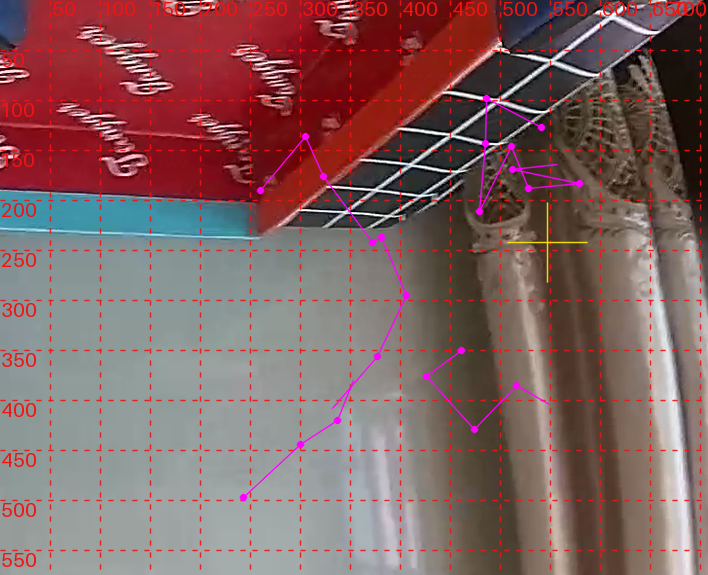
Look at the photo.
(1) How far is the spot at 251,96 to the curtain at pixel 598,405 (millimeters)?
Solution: About 424mm apart.
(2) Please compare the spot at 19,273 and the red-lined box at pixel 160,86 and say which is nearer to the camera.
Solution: The red-lined box at pixel 160,86 is nearer.
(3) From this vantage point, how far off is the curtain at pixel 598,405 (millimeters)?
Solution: The depth is 617mm.
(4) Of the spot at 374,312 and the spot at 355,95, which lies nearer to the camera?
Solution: The spot at 355,95 is nearer.
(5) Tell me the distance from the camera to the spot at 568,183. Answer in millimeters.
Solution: Its depth is about 629mm.
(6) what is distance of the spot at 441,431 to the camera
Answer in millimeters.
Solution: Approximately 667mm.
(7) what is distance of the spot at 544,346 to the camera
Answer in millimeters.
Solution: 634mm or so.
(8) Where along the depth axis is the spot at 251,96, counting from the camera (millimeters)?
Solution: That's 360mm.
